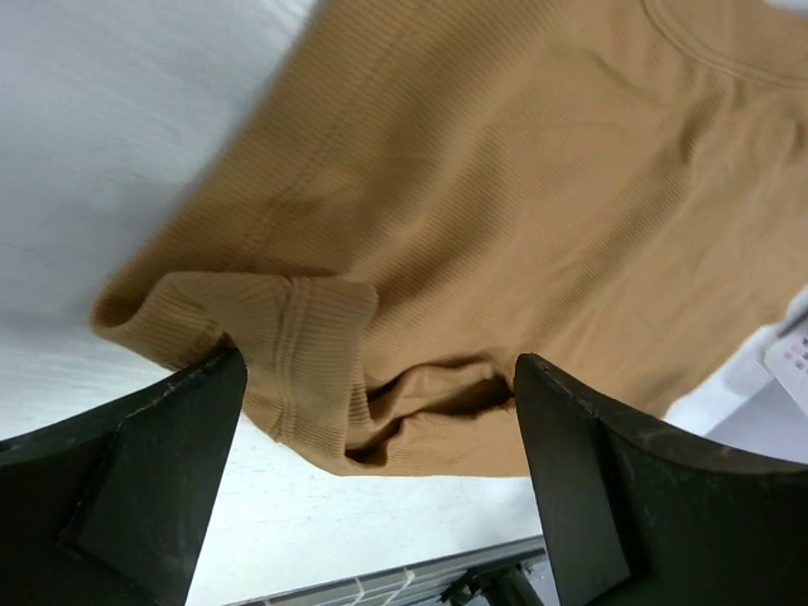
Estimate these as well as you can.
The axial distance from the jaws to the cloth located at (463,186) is 5.3 centimetres.
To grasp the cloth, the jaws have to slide right.
